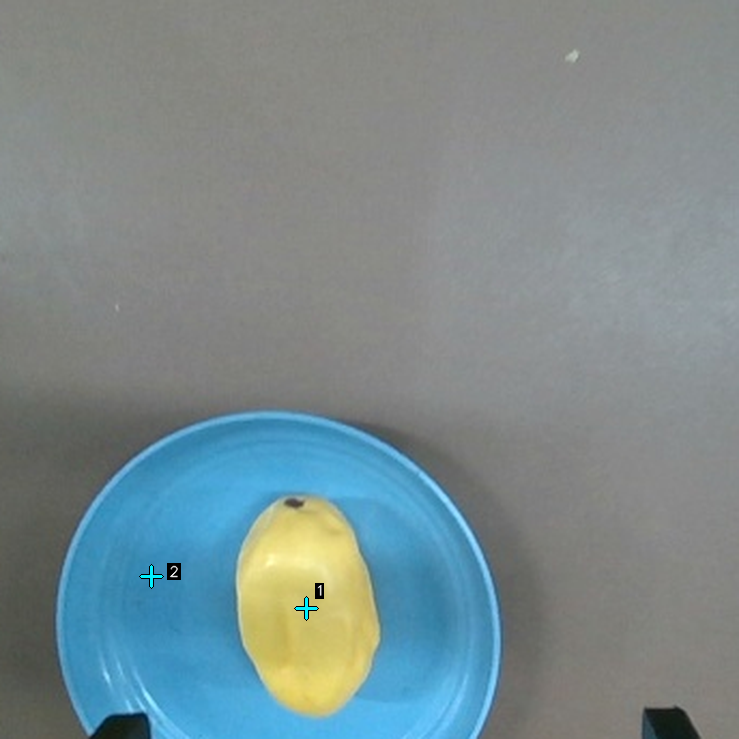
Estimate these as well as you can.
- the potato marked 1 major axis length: 8.8cm.
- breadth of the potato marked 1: 5.2cm.
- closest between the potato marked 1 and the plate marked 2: The potato.
